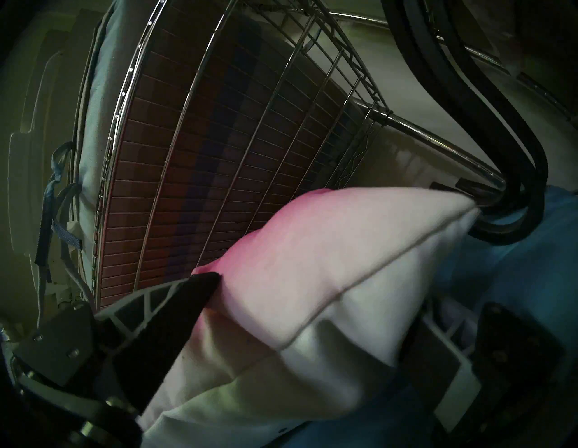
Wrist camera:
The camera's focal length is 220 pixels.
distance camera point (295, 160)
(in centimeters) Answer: Approx. 37.1 centimeters.
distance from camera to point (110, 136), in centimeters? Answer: Approx. 16.8 centimeters.
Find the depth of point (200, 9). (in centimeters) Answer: Approx. 14.8 centimeters.
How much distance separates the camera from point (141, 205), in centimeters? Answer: Approx. 22.6 centimeters.
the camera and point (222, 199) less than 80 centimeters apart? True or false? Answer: True.
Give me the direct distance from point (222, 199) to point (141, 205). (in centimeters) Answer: Approx. 10.8 centimeters.
